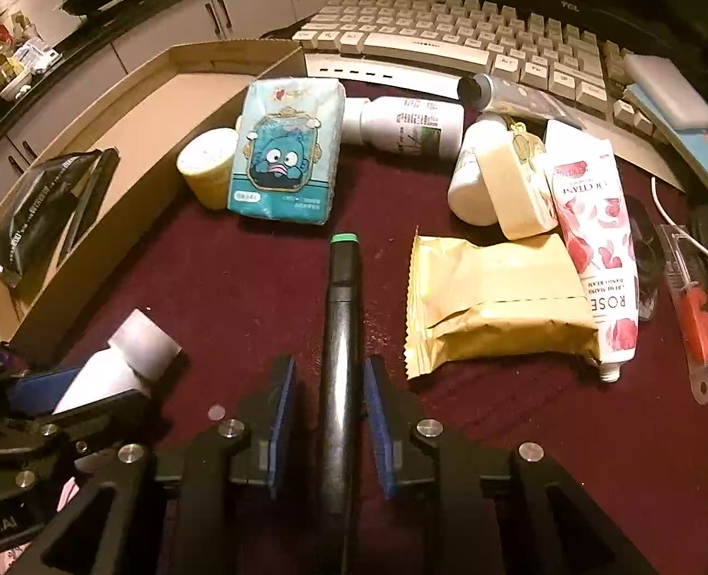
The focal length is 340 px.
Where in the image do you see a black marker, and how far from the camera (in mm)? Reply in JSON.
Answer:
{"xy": [342, 343], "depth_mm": 123}

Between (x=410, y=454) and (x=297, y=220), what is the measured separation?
12.1 centimetres

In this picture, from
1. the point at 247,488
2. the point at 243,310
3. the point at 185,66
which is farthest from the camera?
the point at 185,66

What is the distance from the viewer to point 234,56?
25.4 centimetres

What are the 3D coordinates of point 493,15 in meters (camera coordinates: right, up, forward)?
(0.135, 0.247, 0.218)

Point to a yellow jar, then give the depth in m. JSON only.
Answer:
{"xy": [207, 166], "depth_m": 0.159}

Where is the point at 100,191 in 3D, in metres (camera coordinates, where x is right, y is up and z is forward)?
(-0.188, 0.071, 0.194)

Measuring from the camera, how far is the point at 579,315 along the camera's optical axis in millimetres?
105

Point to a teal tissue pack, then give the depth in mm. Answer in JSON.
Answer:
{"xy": [287, 150], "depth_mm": 156}

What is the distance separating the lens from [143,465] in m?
0.06

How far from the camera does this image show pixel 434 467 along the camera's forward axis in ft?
0.24

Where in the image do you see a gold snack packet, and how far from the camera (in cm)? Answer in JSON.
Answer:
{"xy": [493, 299], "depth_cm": 11.7}

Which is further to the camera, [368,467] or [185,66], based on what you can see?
[185,66]

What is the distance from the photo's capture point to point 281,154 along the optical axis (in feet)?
0.52

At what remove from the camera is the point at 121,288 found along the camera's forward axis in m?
0.17

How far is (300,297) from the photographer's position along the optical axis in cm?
15.4

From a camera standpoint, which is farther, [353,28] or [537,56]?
[353,28]

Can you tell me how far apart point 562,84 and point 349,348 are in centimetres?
24.0

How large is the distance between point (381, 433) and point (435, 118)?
0.15 meters

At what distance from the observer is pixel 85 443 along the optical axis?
8.2 cm

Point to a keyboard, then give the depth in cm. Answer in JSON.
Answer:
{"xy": [471, 34], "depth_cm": 21.5}

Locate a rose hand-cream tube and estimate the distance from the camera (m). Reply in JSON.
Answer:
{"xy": [598, 244], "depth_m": 0.114}

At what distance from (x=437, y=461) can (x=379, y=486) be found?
2.11 inches
